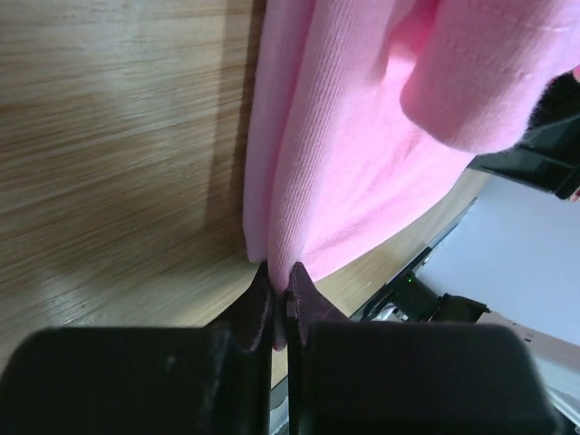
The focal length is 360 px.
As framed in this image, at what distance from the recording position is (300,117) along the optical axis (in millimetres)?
86

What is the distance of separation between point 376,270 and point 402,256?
0.105 meters

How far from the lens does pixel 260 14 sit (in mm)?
71

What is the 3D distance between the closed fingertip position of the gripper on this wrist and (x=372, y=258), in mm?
210

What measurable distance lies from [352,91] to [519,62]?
35 millimetres

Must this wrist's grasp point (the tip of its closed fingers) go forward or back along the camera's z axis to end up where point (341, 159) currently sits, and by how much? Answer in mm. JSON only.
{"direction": "back", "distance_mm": 25}

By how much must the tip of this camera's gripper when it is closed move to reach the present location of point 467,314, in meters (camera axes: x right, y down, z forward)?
(0.272, 0.127, 0.389)

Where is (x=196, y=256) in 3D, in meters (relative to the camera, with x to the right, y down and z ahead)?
(-0.030, 0.012, 0.112)

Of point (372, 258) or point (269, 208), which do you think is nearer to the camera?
point (269, 208)

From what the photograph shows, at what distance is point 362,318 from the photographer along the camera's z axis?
0.567 m

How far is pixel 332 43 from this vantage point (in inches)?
2.92

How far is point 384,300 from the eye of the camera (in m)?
0.582

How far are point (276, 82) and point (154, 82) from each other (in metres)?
0.028

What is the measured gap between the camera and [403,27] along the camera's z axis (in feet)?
0.277

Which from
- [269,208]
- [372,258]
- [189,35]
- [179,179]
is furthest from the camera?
[372,258]

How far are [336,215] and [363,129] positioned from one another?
42 mm

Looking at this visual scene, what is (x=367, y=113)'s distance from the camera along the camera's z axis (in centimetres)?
11.7

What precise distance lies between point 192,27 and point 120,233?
0.155ft

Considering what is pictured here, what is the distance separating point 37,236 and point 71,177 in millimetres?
14

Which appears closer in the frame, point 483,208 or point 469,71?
point 469,71

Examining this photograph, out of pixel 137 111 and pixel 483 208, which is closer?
pixel 137 111

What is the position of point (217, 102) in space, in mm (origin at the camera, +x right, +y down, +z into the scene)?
(-16, -26, 78)

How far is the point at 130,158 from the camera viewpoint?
0.071 m

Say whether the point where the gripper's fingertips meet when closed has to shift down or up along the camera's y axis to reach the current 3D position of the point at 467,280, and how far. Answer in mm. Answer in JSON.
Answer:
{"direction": "down", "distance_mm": 132}

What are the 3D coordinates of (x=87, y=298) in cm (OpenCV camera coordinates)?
(-5.1, 2.0, 8.8)

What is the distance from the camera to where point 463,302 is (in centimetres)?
55.8

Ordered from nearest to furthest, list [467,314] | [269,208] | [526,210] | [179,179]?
[179,179]
[269,208]
[467,314]
[526,210]
